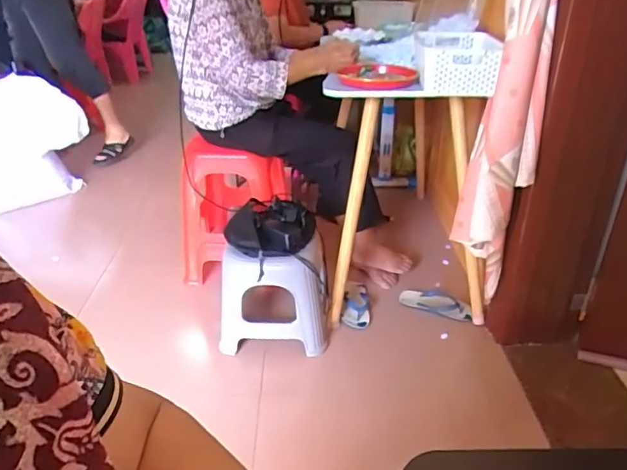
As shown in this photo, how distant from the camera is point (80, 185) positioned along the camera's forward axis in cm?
243.1

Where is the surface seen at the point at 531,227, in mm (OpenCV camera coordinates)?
(575, -18, 1317)

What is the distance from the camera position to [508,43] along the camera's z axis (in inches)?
41.72

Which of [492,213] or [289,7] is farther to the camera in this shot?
[289,7]

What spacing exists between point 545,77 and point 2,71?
235.5cm

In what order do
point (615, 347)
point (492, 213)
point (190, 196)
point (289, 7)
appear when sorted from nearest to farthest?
1. point (492, 213)
2. point (615, 347)
3. point (190, 196)
4. point (289, 7)

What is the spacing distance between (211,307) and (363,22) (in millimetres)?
1567

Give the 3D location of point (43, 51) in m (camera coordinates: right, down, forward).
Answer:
(-1.276, -0.864, 2.460)

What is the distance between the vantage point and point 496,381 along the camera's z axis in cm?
148.8

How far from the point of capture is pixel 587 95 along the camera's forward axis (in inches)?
44.47

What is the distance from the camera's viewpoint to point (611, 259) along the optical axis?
134.3 centimetres

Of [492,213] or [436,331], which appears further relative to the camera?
[436,331]

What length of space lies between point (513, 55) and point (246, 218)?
0.798m

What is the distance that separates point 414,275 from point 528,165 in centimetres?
78.0

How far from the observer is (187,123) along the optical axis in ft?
5.293

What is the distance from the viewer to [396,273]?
1786 millimetres

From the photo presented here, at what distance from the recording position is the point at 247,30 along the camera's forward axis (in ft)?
4.894

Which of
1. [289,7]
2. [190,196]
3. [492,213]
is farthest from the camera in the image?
[289,7]

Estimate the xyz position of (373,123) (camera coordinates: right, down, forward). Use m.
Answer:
(0.173, -0.319, 1.445)

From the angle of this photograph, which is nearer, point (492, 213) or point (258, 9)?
point (492, 213)

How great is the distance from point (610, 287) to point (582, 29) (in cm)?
71.2

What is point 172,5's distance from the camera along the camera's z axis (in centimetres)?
140.3

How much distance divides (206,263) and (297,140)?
53.4 centimetres
